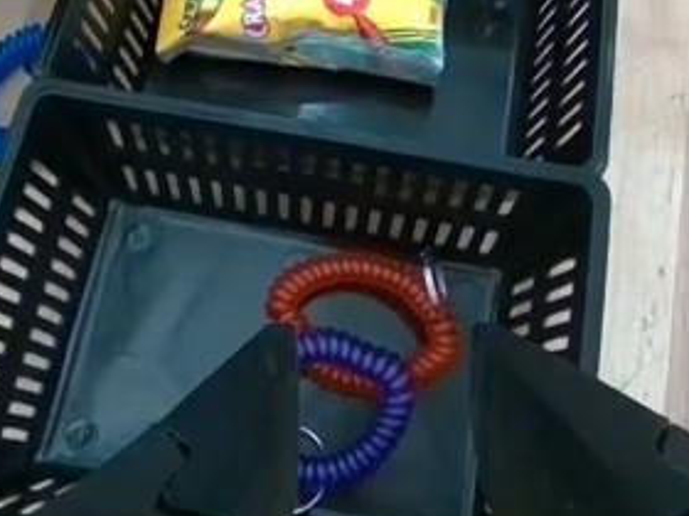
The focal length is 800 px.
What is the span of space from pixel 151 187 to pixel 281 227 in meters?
0.04

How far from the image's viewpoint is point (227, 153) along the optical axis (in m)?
0.22

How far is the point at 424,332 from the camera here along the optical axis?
0.24 m

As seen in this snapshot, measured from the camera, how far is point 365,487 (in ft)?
0.76

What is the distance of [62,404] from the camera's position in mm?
234

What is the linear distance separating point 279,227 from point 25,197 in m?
0.08

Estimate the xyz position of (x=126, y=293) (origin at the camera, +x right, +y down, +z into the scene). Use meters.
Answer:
(-0.068, 0.011, 0.245)

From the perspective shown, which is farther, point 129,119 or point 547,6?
point 547,6

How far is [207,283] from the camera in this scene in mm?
246

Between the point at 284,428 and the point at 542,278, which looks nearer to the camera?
the point at 284,428

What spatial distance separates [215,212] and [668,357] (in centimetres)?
14.6

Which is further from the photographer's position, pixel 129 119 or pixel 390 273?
pixel 390 273

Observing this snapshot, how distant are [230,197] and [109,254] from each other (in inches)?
1.71

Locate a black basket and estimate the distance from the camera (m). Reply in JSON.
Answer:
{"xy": [3, 340], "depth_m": 0.206}

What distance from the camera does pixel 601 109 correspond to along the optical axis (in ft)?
0.70

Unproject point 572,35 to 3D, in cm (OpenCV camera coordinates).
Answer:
(6.9, -6.8, 24.2)

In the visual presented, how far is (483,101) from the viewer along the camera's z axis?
0.27 metres

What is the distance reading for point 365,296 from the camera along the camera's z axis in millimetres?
245
